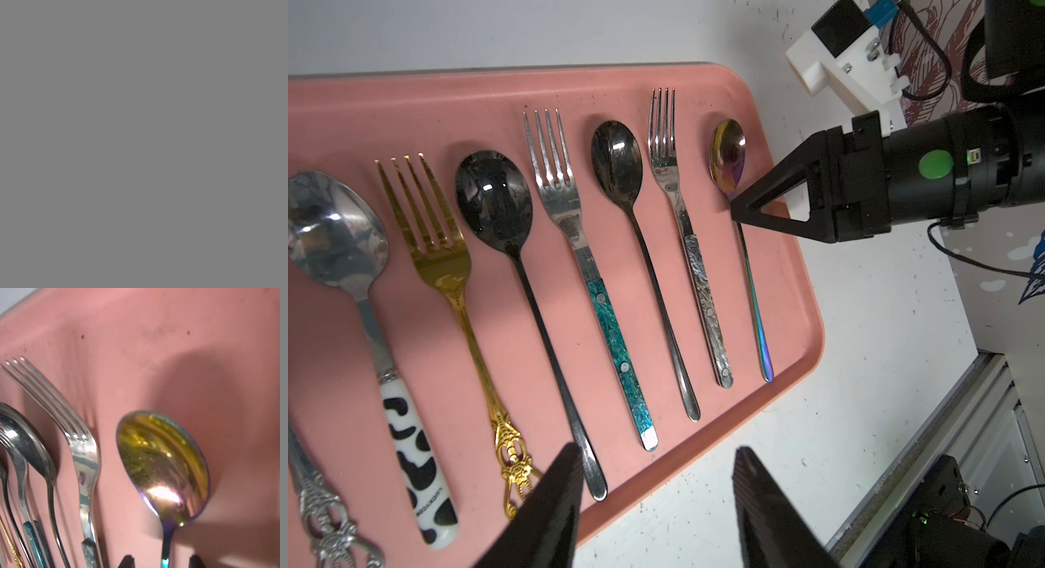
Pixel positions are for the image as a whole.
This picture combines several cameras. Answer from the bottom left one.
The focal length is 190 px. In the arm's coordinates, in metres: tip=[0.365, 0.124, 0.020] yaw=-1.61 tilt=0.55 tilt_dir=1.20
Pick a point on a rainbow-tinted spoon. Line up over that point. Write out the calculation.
Rainbow-tinted spoon: pixel (163, 463)
Spot straight below the gripper: (165, 559)
Error right in the picture ≈ 0.004 m
Error up in the picture ≈ 0.052 m
Picture right, in the arm's axes = (cos(yaw), sin(yaw)) = (cos(-1.61), sin(-1.61)) = (-0.039, -0.999)
Picture up, in the arm's axes = (-sin(yaw), cos(yaw)) = (0.999, -0.039)
Move = error right × picture right + error up × picture up = 0.004 × (-0.039, -0.999) + 0.052 × (0.999, -0.039) = (0.052, -0.006) m
Target = tip + move = (0.365, 0.124) + (0.052, -0.006) = (0.417, 0.118) m
Distance to move = √(0.052² + (-0.006)²) = 0.052 m
Lined up already (within 0.02 m)? 0.052 ≥ 0.02, so no
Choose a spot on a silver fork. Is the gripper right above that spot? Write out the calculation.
Silver fork: pixel (84, 458)
Spot straight below the gripper: (165, 559)
Error right in the picture ≈ -0.054 m
Error up in the picture ≈ 0.042 m
Picture right, in the arm's axes = (cos(yaw), sin(yaw)) = (cos(-1.61), sin(-1.61)) = (-0.039, -0.999)
Picture up, in the arm's axes = (-sin(yaw), cos(yaw)) = (0.999, -0.039)
Move = error right × picture right + error up × picture up = -0.054 × (-0.039, -0.999) + 0.042 × (0.999, -0.039) = (0.044, 0.052) m
Target = tip + move = (0.365, 0.124) + (0.044, 0.052) = (0.409, 0.176) m
Distance to move = √(0.044² + 0.052²) = 0.068 m
Lined up (within 0.02 m)? 0.068 ≥ 0.02, so no
